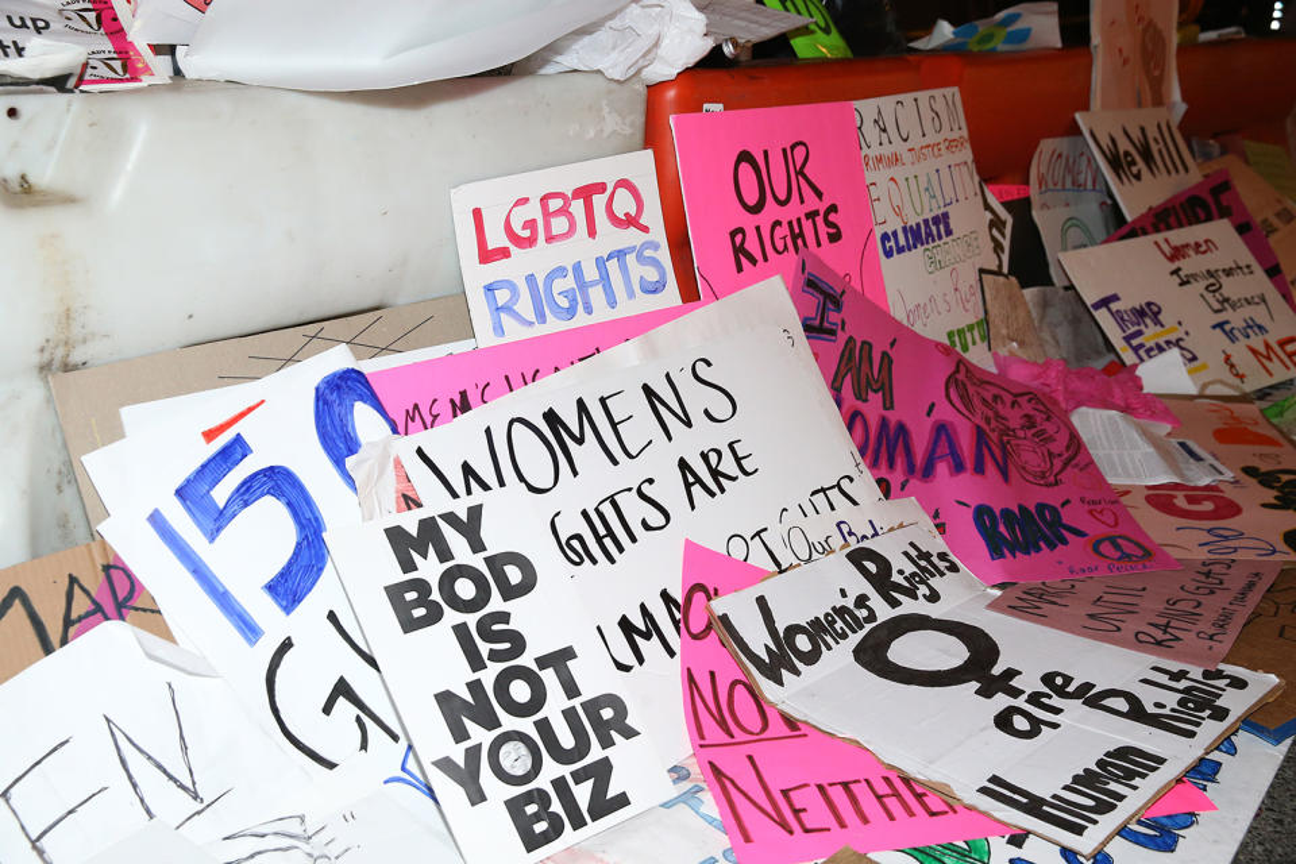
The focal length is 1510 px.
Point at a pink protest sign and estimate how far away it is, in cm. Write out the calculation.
Position in the image: (969, 447)
Endpoints: (791, 282), (1140, 571)
Size in the image = √((1140 - 791)² + (571 - 282)²) = 453 px
True size ≈ 66.0 cm
Distance = focal length · true size / size in the image = 1510 · 66.0 / 453 = 220.0 cm
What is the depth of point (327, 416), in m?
1.777
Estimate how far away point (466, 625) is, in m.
1.672
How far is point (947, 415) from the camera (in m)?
2.220
